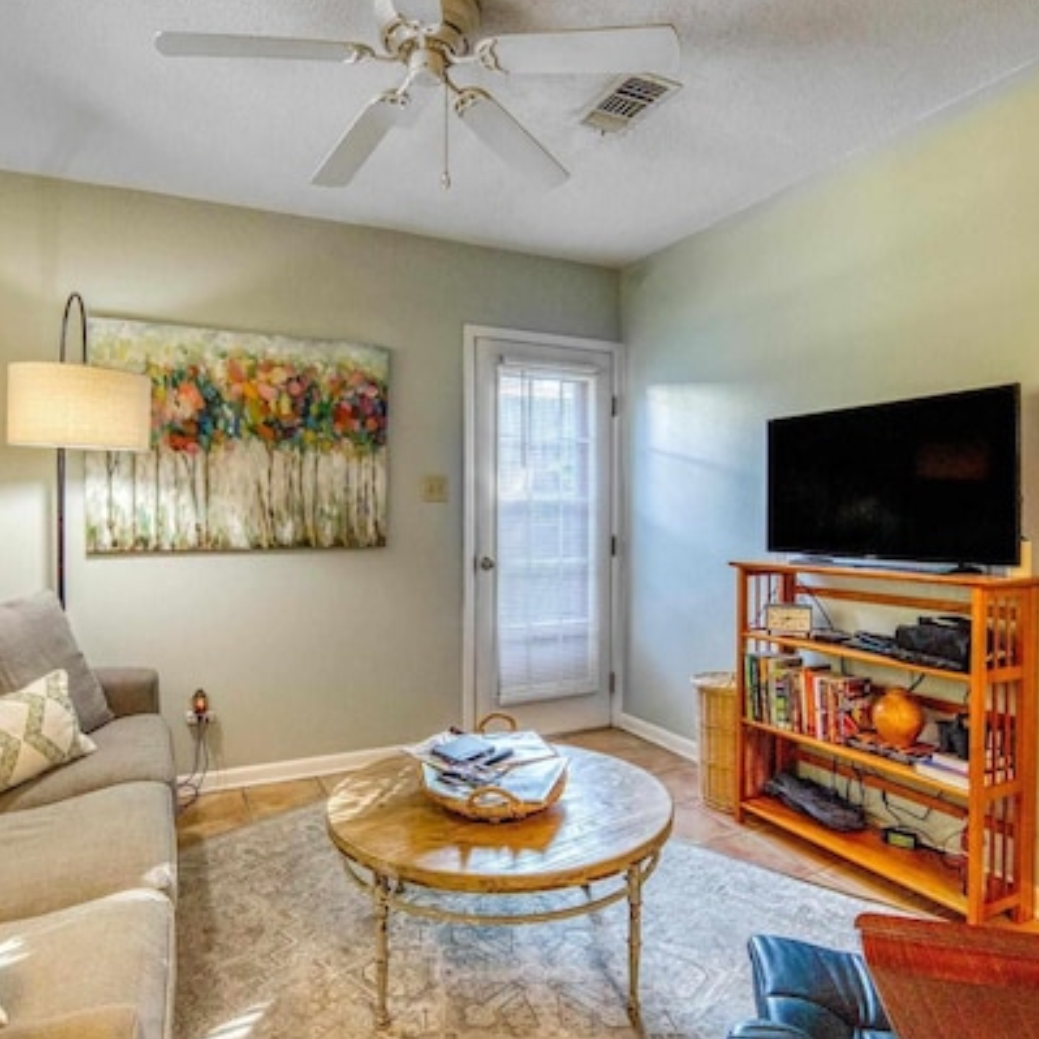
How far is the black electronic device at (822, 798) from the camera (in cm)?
268.6
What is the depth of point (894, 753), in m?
2.357
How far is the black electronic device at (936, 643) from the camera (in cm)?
220.3
